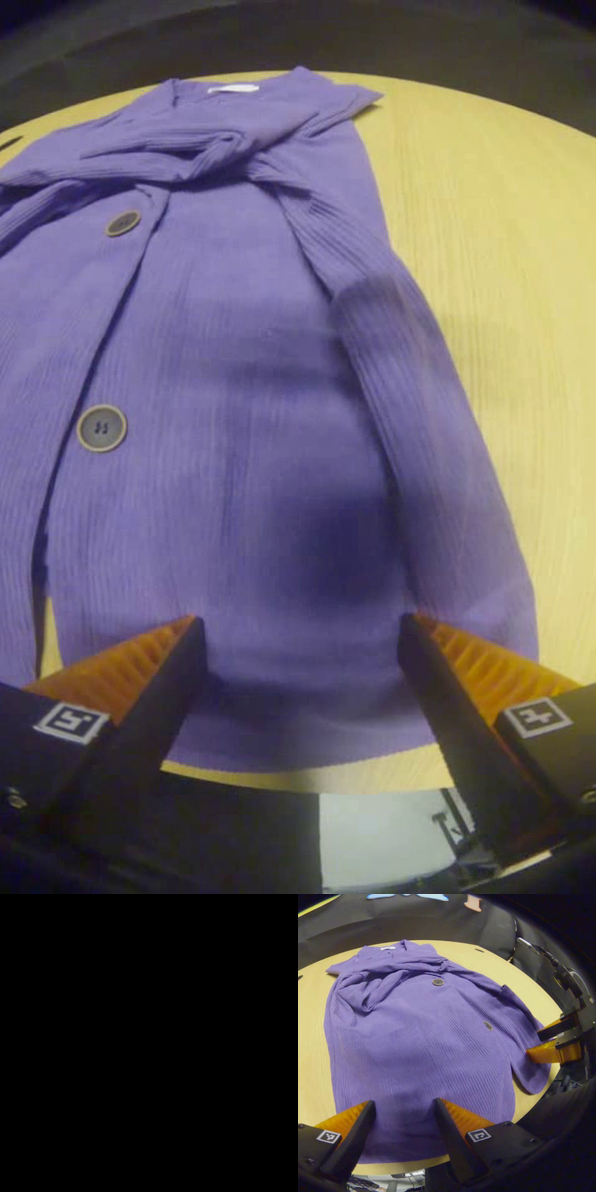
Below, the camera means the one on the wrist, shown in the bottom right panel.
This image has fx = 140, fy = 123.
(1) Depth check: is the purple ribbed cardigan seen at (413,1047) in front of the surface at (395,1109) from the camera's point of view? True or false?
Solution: false
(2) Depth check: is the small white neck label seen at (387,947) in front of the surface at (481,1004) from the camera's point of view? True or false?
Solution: false
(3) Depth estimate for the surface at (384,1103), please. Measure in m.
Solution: about 0.124 m
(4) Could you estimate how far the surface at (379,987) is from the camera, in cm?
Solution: about 19.2 cm
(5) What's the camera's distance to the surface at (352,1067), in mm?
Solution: about 133 mm
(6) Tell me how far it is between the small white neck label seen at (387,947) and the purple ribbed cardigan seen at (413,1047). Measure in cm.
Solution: about 43.4 cm
